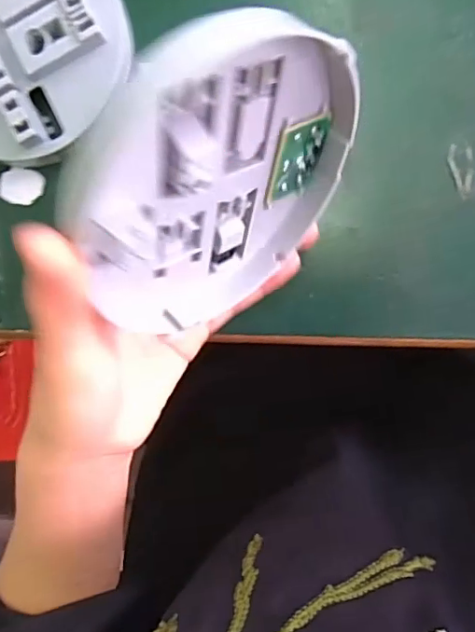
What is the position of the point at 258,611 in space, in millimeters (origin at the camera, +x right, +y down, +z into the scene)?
(8, 117, 200)

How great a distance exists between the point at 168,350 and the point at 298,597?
11.6 cm

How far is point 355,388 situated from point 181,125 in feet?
0.866

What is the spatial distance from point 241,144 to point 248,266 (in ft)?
0.192

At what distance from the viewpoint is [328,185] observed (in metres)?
0.208

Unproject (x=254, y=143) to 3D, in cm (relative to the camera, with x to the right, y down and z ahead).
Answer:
(0.5, -5.4, 17.4)

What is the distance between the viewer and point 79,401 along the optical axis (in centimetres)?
18.4

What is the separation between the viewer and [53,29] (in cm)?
24.6

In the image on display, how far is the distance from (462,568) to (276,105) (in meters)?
0.195

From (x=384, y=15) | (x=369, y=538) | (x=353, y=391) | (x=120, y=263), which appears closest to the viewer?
(x=120, y=263)

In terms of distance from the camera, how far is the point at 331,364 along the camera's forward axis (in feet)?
1.236

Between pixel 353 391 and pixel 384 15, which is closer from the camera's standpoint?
pixel 384 15

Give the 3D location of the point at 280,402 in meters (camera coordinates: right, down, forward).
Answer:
(0.031, 0.063, 0.378)

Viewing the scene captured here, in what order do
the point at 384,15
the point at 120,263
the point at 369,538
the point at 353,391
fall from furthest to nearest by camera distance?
1. the point at 353,391
2. the point at 384,15
3. the point at 369,538
4. the point at 120,263

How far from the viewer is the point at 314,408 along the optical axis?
37.6cm

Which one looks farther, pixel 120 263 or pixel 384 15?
pixel 384 15

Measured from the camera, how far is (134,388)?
0.229m

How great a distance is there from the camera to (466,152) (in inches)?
9.90

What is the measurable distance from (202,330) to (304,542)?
0.107 meters

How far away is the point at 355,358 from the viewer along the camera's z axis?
14.75 inches

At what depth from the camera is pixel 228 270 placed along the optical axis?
8.44 inches

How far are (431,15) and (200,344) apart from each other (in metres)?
0.184
